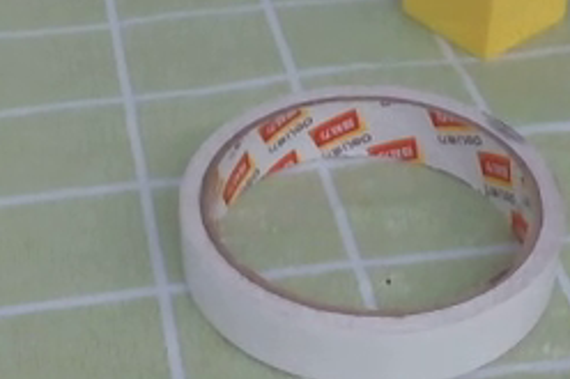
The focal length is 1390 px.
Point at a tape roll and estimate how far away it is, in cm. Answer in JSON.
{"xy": [361, 350], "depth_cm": 30.9}
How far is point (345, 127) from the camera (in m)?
0.376
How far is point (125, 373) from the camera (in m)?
0.320
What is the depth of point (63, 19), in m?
0.438
